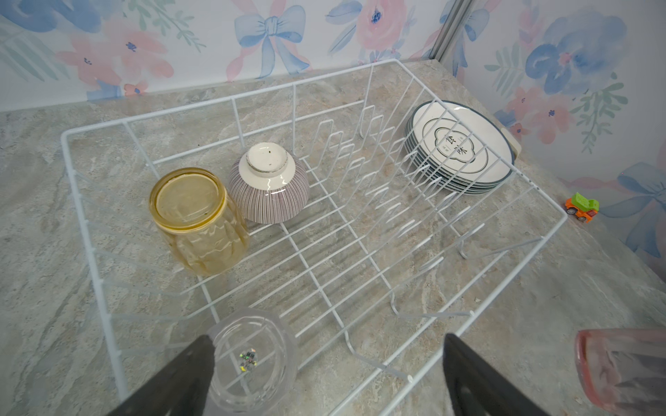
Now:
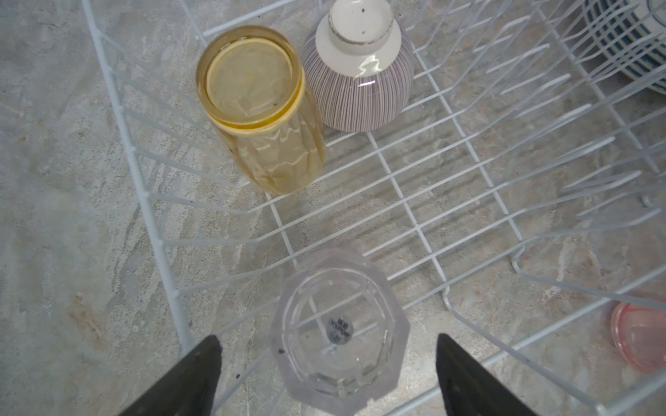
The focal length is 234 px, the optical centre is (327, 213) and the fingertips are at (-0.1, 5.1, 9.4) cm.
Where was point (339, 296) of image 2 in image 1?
[245, 334]
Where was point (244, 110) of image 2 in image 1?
[183, 216]
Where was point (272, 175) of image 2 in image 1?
[203, 260]
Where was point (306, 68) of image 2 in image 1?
[232, 185]
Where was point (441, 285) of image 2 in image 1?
[340, 331]
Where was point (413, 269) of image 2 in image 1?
[320, 322]
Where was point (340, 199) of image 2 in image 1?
[261, 273]
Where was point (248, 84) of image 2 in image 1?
[186, 201]
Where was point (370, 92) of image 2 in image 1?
[277, 198]
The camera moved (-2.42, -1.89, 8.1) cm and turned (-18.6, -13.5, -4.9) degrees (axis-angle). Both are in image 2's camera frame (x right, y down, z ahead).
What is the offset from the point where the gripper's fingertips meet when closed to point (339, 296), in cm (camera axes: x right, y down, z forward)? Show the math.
Same point in image 1: (245, 334)
Lens distortion: small, but non-square pixels can throw off triangulation
Depth: about 11.7 cm
Right of the camera: about 0.6 cm
Down from the camera: about 3.9 cm
From the fingertips = (right, down, depth) - fingertips = (0.6, 3.9, 11.7) - (-0.1, 5.1, 9.4) = (0.7, -1.2, 2.3) cm
Between the fingers? no
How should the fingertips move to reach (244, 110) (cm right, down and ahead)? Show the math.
Same point in image 1: (183, 216)
Lens distortion: small, but non-square pixels can throw off triangulation
Depth: about 13.2 cm
Right of the camera: about -4.7 cm
Down from the camera: about -5.5 cm
From the fingertips = (right, down, depth) - fingertips = (-4.7, -5.5, 13.2) - (-0.1, 5.1, 9.4) = (-4.6, -10.6, 3.8) cm
Between the fingers? no
